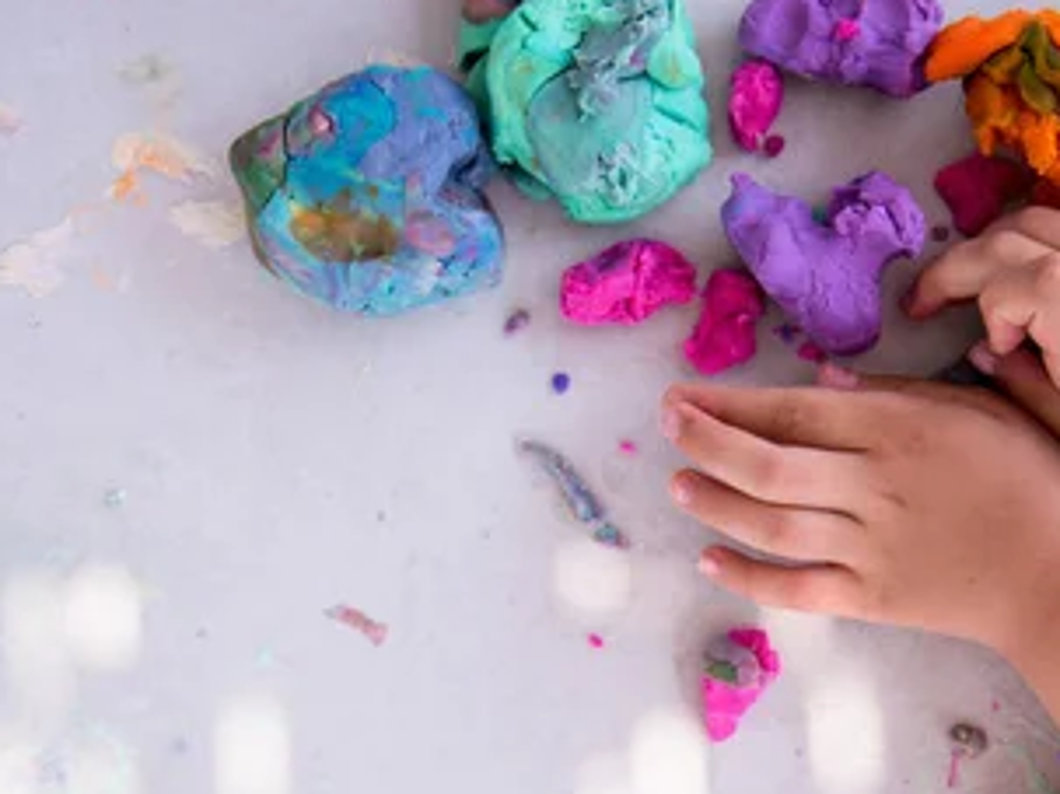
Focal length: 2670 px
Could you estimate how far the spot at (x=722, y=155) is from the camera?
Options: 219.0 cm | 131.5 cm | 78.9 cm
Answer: 78.9 cm
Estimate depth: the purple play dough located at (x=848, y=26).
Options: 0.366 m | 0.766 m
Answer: 0.766 m
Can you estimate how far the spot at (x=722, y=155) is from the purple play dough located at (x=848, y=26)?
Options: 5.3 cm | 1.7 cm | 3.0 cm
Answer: 5.3 cm
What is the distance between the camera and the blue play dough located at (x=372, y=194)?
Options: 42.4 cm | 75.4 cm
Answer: 75.4 cm
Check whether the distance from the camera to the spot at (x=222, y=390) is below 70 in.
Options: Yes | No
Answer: Yes
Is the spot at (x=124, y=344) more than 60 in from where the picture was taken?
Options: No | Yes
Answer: No
